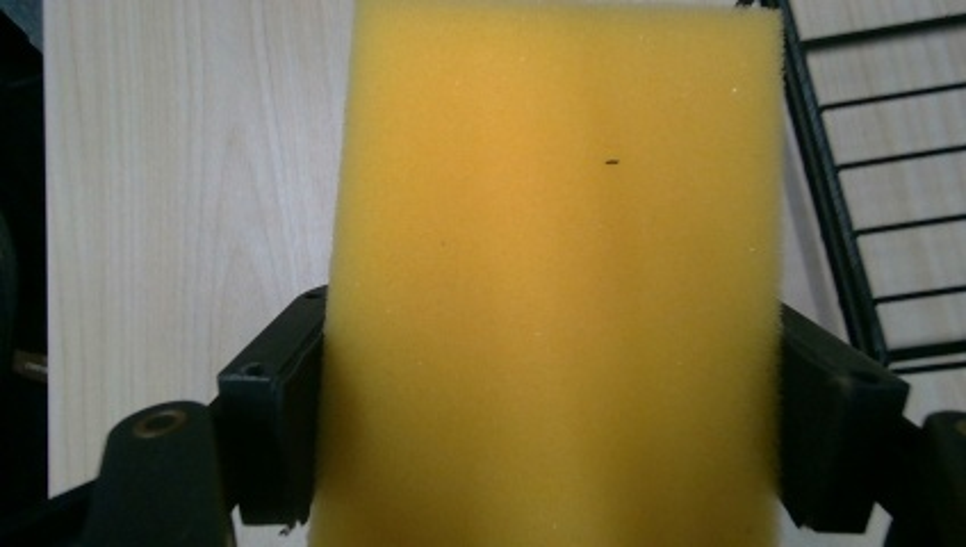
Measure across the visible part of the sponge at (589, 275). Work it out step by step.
True size ≈ 6.7 cm
Edges: (332, 272), (779, 278)
Size in the image = √((779 − 332)² + (278 − 272)²) = 447 px
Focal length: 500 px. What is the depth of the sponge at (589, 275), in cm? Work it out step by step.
Depth = focal length × true size / size in the image = 500 × 6.7 / 447 = 7.5 cm
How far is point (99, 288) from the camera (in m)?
0.170
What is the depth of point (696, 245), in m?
0.072
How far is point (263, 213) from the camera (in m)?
0.172
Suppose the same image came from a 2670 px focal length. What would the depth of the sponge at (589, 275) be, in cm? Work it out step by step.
Depth = focal length × true size / size in the image = 2670 × 6.7 / 447 = 40.0 cm
